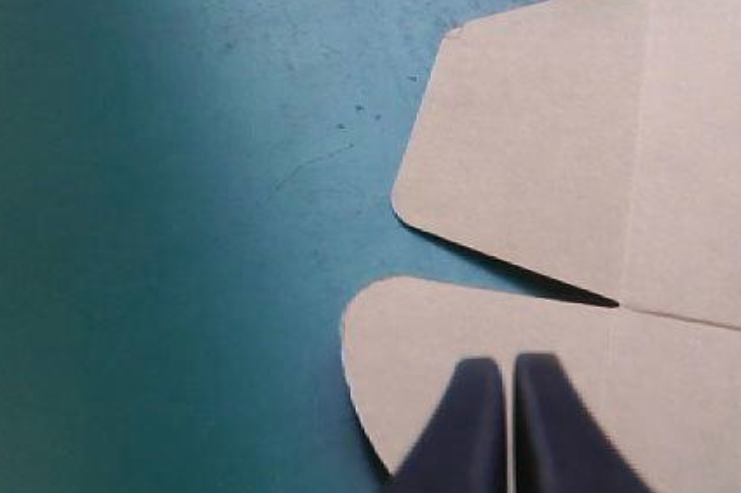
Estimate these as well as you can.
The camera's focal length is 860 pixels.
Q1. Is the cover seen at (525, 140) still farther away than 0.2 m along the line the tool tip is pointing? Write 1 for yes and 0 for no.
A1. 1

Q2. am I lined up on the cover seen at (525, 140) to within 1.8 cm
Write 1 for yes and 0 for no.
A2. 0

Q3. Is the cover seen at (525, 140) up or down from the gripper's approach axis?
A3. down

